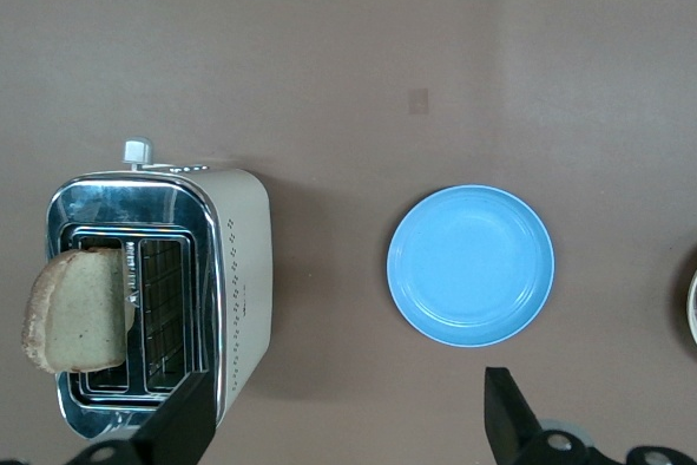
If the camera rolled a full turn around its lens axis, which side of the image would the toaster seen at (186, 226) be on, right or left?

left

Suppose a hand presses on the camera-view left side of the toaster seen at (186, 226) and shoves it sideways; will the toaster seen at (186, 226) go toward the gripper or away from the gripper?

toward the gripper

